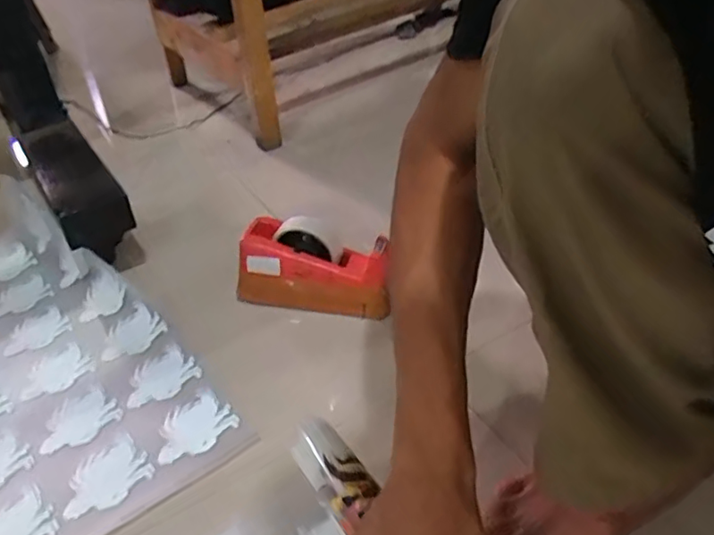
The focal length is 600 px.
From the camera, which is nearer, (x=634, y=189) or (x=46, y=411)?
(x=634, y=189)

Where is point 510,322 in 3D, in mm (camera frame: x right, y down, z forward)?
(186, 68, 751)

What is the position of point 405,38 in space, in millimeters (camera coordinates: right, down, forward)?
(130, -629, 1673)

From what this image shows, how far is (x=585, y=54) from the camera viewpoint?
0.855 ft

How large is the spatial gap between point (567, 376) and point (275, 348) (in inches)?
16.36

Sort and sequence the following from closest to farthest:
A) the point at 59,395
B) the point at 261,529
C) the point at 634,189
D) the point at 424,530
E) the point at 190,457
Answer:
the point at 634,189, the point at 424,530, the point at 261,529, the point at 190,457, the point at 59,395

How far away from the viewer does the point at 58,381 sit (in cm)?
70.3

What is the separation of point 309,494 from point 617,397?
0.293 m

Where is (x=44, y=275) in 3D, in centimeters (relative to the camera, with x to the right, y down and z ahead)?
(-46.7, 1.2, 87.0)

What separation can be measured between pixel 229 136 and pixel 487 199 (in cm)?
94.5

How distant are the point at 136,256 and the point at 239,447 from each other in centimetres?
41.2

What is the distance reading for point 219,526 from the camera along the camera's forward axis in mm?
545

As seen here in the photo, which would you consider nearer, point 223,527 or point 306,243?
point 223,527

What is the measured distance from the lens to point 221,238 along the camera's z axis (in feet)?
3.358

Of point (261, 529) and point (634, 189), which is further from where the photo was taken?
point (261, 529)

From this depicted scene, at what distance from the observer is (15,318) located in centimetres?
81.3

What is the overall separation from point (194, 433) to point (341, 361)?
0.608ft

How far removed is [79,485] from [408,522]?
0.375 m

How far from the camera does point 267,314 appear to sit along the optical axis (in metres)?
0.794

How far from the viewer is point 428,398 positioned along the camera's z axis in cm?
41.8

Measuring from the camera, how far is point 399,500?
40.6 cm

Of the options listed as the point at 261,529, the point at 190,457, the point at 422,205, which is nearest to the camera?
the point at 422,205

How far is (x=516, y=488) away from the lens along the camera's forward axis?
0.574 meters
